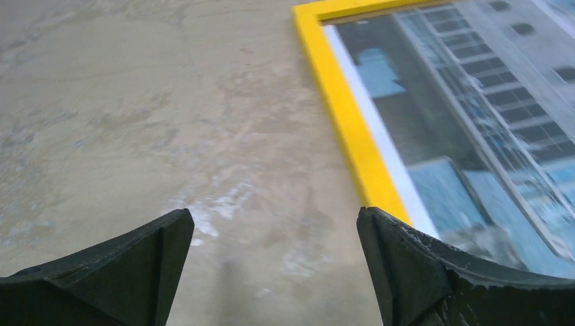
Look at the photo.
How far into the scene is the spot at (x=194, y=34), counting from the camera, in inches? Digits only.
11.8

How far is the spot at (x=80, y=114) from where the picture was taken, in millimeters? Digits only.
252

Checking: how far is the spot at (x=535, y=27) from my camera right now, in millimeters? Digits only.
269

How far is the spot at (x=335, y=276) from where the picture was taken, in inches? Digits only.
7.0

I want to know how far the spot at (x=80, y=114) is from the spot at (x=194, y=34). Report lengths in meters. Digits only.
0.133

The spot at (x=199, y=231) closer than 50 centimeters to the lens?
yes

